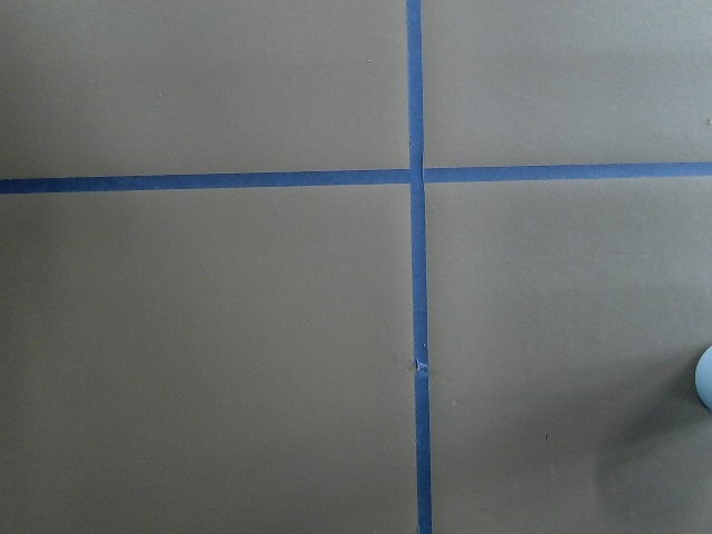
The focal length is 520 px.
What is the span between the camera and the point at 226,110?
1.170ft

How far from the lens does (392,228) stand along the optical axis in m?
0.361

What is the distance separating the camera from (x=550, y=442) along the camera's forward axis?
14.50 inches

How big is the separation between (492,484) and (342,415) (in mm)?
118

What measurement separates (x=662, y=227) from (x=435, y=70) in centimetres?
19.3

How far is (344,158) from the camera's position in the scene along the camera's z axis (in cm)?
35.9

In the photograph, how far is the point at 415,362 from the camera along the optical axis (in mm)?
365

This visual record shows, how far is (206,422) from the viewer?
1.197ft

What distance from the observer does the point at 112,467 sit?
0.365 metres

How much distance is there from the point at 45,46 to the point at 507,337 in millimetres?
379

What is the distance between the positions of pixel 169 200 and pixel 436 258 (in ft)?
0.623

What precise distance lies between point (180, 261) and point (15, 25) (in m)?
0.198

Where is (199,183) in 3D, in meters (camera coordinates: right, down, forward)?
(-0.108, -0.060, 0.358)

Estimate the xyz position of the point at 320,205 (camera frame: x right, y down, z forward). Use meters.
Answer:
(-0.025, -0.045, 0.360)

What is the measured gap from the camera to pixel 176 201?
1.177 ft

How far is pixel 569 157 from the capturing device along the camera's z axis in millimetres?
360

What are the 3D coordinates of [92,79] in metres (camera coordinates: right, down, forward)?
(-0.181, -0.131, 0.355)

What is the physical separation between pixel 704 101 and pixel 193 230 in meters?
0.368
